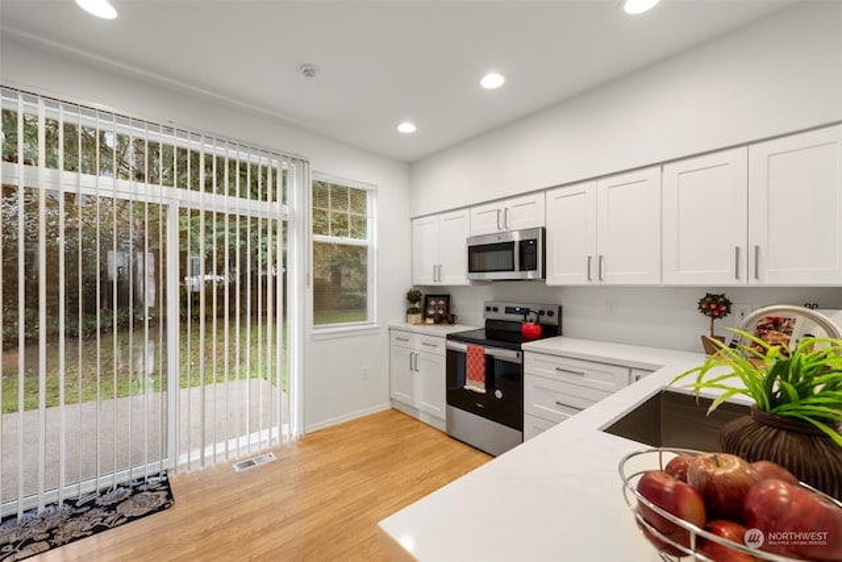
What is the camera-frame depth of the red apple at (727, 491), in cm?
49.1
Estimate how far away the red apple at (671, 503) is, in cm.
48.5
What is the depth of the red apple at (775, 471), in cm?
52.4
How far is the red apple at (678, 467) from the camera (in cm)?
60.4
